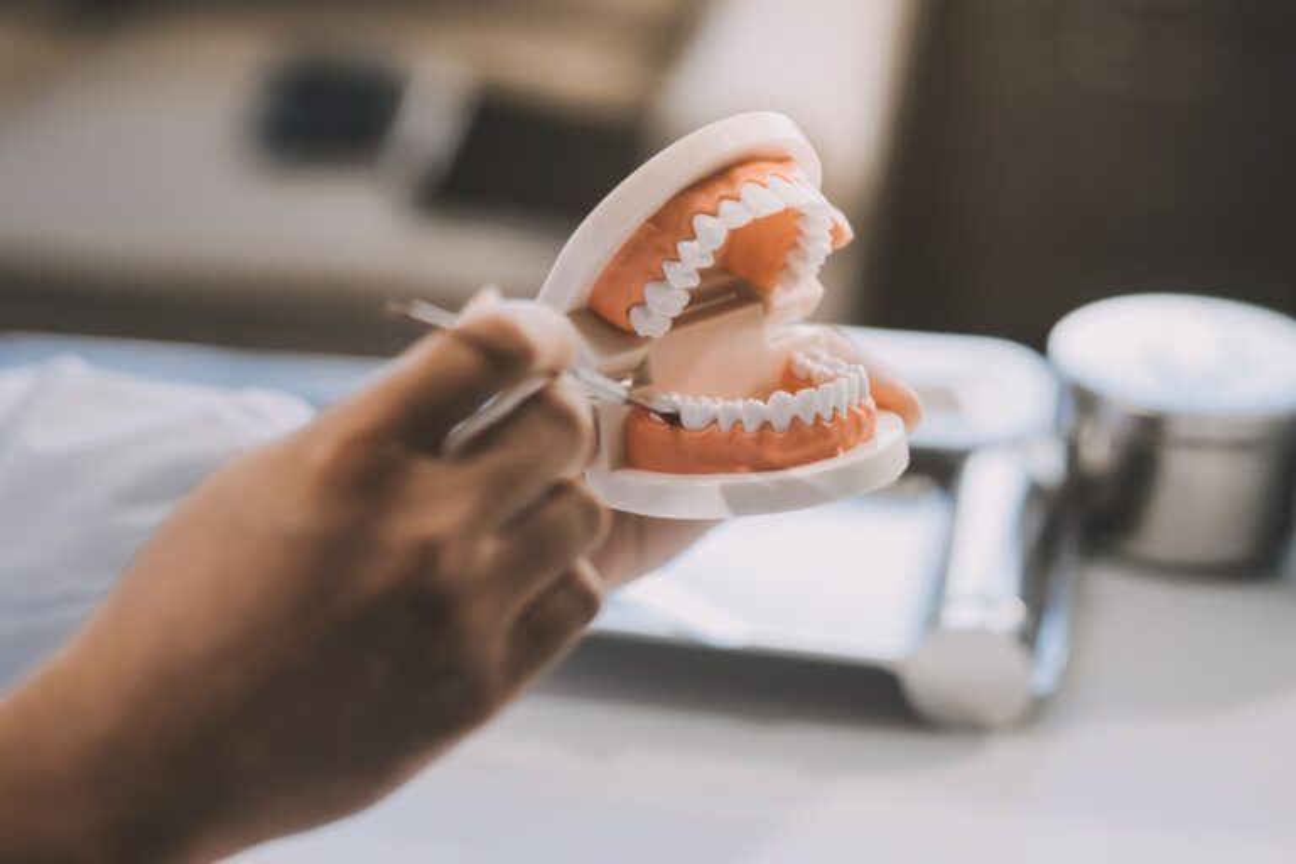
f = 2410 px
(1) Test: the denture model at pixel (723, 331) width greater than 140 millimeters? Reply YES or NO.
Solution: NO
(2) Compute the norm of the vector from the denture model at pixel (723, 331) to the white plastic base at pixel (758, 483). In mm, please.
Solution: Straight line: 48 millimeters.
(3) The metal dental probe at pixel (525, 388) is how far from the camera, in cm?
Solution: It's 51.8 centimeters away.
